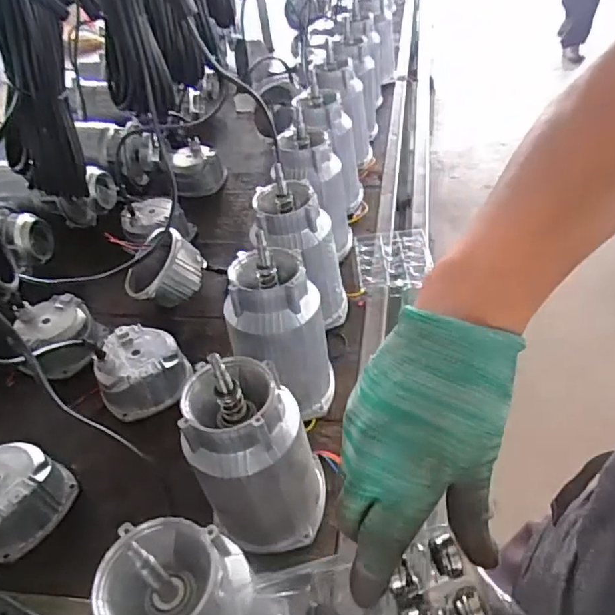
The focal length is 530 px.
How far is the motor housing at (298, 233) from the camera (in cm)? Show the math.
Opposite edges: (264, 185), (346, 320)
True size ≈ 24.0 cm
Size in pixels = √((346 - 264)² + (320 - 185)²) = 158 px
Distance from the camera = focal length · true size / size in pixels = 530 · 24.0 / 158 = 80.5 cm
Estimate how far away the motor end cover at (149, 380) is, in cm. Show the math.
Opposite edges: (93, 370), (192, 370)
True size ≈ 14.8 cm
Size in pixels = 192 - 93 = 99 px
Distance from the camera = focal length · true size / size in pixels = 530 · 14.8 / 99 = 79.2 cm
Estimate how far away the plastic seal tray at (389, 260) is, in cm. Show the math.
Opposite edges: (357, 260), (432, 260)
True size ≈ 13.6 cm
Size in pixels = 432 - 357 = 75 px
Distance from the camera = focal length · true size / size in pixels = 530 · 13.6 / 75 = 96.1 cm
